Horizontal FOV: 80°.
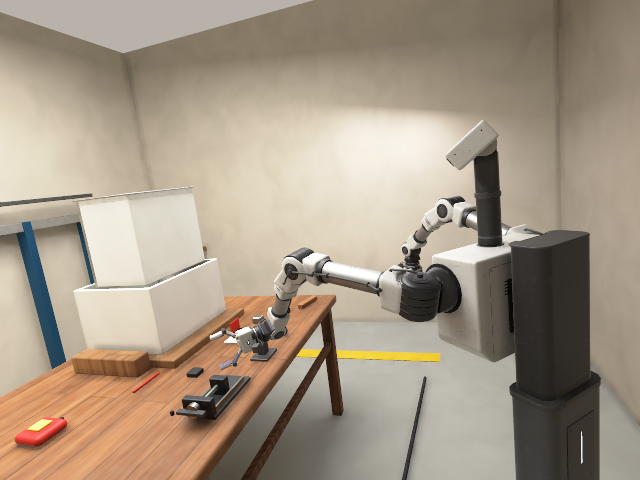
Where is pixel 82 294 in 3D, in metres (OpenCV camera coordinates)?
(-1.068, 0.245, 1.699)

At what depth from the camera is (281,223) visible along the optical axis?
3837 millimetres

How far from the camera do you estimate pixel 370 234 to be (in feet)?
11.76

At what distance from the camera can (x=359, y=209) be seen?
3569mm

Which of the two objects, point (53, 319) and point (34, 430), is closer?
point (34, 430)

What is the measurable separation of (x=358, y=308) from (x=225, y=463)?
1.99m

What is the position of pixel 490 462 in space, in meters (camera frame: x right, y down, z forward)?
(0.845, 1.103, 1.873)

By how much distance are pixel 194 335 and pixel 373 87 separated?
8.450ft

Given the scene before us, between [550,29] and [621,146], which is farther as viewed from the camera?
[550,29]

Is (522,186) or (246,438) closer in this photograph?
(246,438)

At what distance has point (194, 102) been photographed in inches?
151.80

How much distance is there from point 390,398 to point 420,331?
1.05 metres

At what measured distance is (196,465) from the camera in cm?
100.9

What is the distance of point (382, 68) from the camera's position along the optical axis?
326.1 cm

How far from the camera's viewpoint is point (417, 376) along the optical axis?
106.45 inches

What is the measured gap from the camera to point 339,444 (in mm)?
2126

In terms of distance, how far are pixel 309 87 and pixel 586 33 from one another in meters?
2.09

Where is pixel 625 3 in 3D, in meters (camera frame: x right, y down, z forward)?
(1.490, -1.154, 1.844)

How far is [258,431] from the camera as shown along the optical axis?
2.32 meters

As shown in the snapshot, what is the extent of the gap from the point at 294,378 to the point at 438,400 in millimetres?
1063

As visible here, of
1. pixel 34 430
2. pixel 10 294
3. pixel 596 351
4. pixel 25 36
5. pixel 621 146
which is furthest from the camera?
pixel 25 36

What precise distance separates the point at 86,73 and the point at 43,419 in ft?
11.15

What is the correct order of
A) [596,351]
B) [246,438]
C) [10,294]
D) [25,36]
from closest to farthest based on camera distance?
[246,438]
[596,351]
[10,294]
[25,36]
